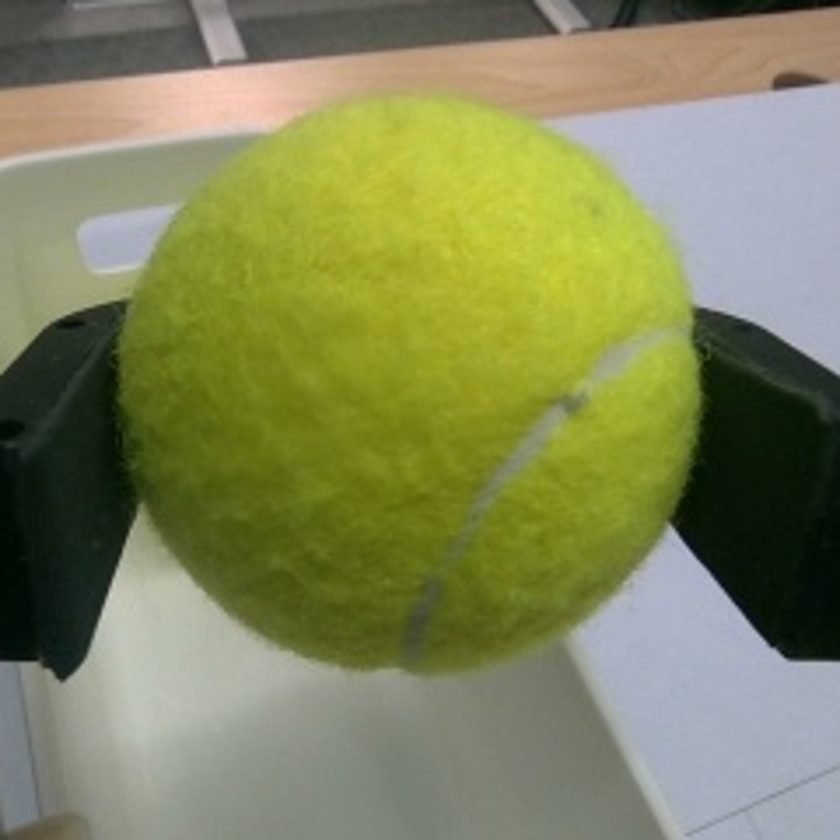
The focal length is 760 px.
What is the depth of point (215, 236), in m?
0.065
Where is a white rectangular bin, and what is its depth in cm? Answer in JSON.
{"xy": [26, 225], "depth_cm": 20.8}
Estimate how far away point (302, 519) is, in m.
0.062
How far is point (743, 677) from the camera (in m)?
0.235
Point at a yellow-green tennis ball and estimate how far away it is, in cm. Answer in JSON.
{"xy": [411, 376], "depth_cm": 5.8}
